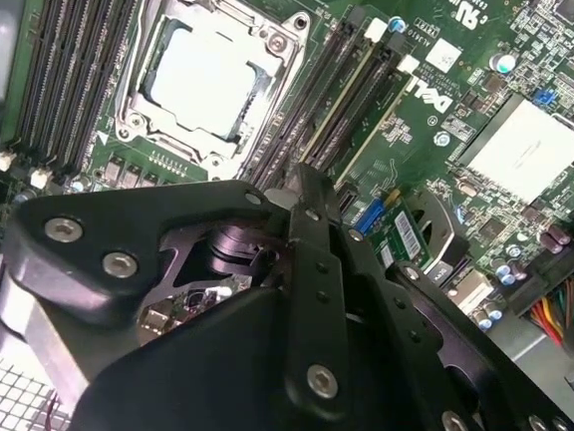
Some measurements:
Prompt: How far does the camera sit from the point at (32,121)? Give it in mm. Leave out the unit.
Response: 210

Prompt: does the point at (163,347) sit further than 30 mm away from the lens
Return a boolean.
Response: True

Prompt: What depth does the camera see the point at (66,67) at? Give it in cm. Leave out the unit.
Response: 20

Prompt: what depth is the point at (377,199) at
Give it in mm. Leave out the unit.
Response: 226

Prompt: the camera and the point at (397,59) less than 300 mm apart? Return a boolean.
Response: True

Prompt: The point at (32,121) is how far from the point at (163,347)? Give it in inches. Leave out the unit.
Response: 8

